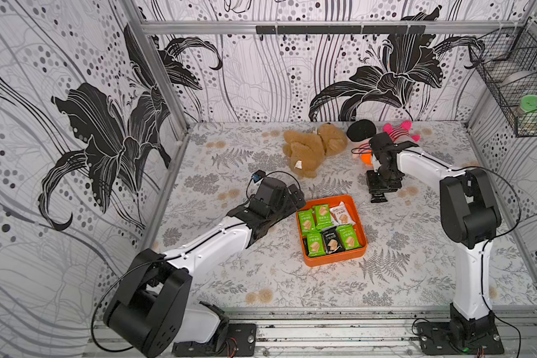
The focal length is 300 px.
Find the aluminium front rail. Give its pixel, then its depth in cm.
(329, 332), 76.4 cm
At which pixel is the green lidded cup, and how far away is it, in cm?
(531, 120), 83.3 cm
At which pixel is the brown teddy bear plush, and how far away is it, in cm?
(307, 152), 101.3 cm
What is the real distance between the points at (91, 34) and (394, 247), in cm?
99.9
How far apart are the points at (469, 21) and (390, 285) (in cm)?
83.7
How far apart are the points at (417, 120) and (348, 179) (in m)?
0.435
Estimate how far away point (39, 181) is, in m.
0.620
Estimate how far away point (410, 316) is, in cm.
80.6
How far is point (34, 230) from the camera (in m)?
0.609
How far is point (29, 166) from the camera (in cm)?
59.3
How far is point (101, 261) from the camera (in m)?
0.813
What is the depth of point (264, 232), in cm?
66.6
